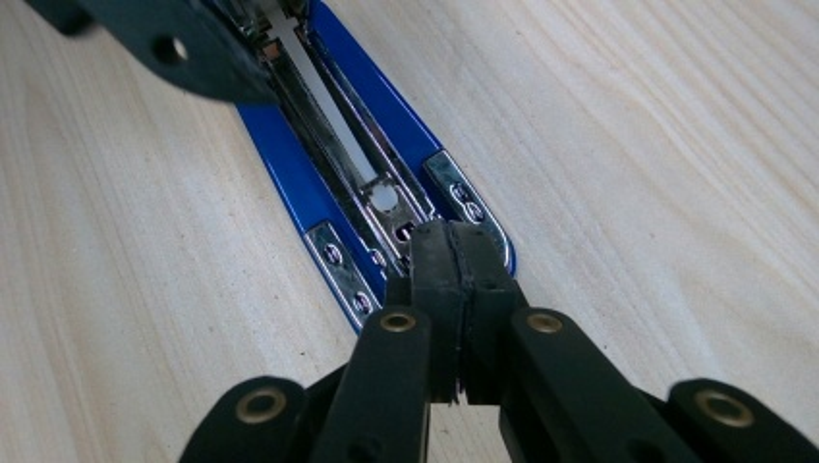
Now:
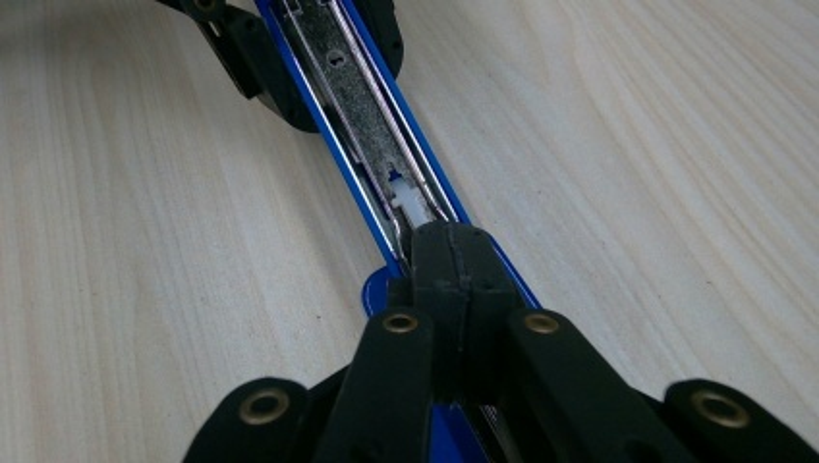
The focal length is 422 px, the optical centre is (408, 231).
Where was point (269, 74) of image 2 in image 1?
moved
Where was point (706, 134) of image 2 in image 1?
out of view
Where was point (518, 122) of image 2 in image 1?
out of view
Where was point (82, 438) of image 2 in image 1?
out of view
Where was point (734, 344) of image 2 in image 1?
[537, 79]
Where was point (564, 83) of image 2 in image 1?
out of view
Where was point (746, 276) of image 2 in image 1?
[551, 27]
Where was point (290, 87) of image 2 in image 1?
moved
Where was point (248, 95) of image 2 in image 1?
moved
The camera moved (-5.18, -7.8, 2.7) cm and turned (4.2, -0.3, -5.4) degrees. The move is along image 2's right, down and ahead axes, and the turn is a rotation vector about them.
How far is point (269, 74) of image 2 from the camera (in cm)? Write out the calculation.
Same point in image 1: it moved, so can't triangulate
Estimated depth ≈ 12.2 cm
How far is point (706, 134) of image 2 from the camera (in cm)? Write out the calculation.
Same point in image 1: out of view, so can't triangulate
Estimated depth ≈ 16.1 cm
